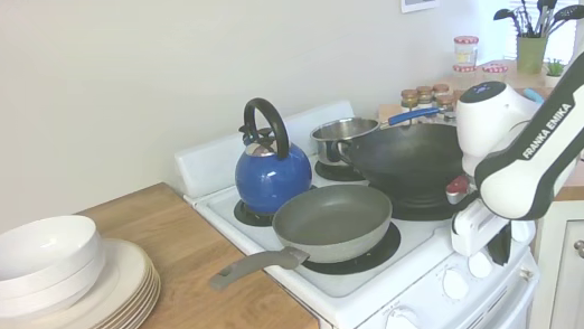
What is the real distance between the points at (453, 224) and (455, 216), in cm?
1.3
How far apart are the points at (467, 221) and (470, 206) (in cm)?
2.7
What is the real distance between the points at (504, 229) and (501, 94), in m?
0.27
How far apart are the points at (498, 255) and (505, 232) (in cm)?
4.9
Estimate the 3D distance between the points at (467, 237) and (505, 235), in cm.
12.3
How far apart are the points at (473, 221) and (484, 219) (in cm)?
3.5
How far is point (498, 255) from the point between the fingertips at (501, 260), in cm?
3.0
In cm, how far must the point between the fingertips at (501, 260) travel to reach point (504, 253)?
3.1
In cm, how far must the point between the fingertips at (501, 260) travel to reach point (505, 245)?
4.2
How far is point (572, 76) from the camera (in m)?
0.44
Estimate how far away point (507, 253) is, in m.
0.78
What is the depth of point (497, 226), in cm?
71.9
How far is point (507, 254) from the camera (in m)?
0.78
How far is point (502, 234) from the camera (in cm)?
75.1
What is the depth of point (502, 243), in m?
0.76
